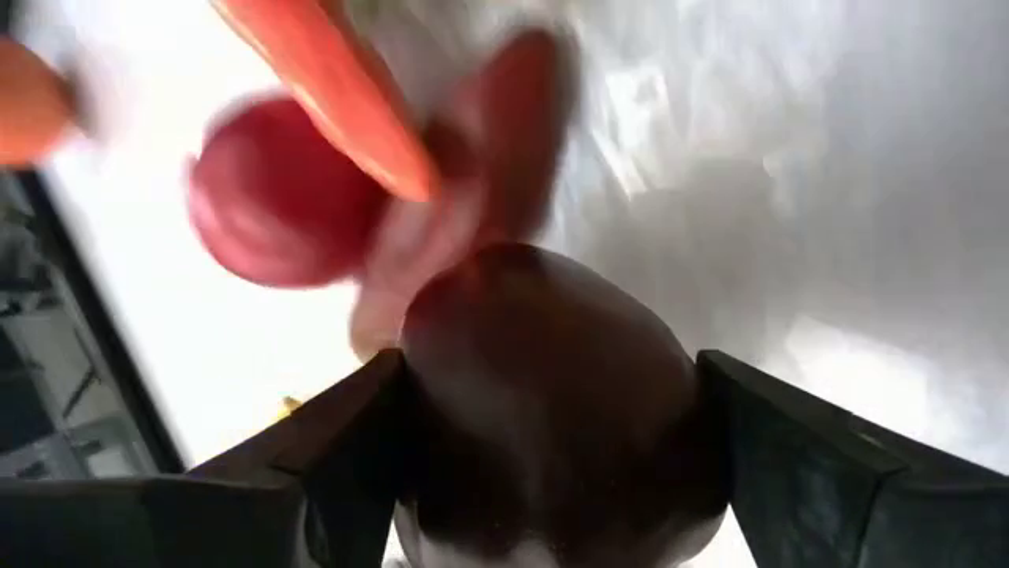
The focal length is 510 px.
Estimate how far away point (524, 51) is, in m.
0.14
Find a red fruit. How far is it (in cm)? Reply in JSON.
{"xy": [286, 202], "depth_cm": 15.5}
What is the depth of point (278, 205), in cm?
15.5
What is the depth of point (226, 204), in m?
0.16
